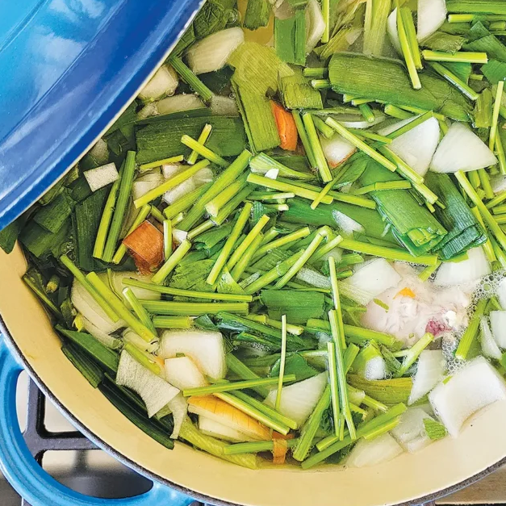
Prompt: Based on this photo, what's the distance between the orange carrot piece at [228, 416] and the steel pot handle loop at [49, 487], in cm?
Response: 8.4 cm

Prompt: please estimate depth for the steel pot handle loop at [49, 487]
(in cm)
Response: 35.3 cm

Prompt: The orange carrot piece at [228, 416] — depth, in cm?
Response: 38.3 cm

